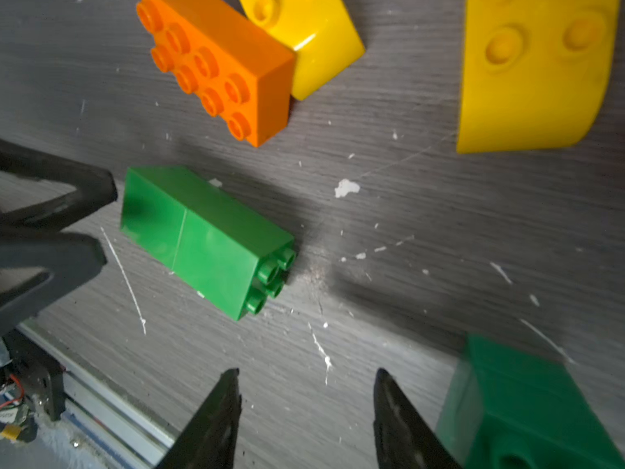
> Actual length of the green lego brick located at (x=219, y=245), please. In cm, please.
8.5 cm.
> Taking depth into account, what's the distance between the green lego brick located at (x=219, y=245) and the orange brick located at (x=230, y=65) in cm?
6.2 cm.
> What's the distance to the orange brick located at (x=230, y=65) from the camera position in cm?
9.4 cm.
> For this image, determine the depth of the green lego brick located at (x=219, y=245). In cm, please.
11.3 cm.
